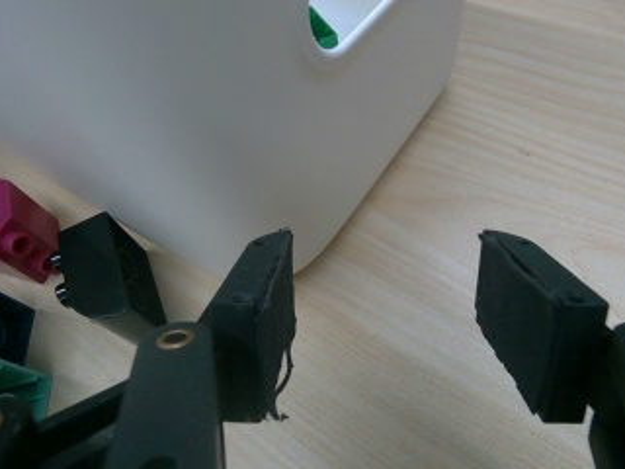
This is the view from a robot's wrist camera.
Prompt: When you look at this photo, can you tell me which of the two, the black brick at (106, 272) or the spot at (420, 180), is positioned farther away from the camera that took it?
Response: The more distant is the spot at (420, 180).

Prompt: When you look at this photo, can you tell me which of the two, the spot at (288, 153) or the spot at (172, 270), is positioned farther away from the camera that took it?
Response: The more distant is the spot at (172, 270).

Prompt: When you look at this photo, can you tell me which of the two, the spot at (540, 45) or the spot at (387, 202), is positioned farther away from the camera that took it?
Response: The more distant is the spot at (540, 45).

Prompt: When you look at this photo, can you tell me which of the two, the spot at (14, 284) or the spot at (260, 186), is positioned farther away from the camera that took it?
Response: The more distant is the spot at (14, 284).

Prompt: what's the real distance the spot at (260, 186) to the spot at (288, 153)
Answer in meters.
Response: It comes to 0.012m.

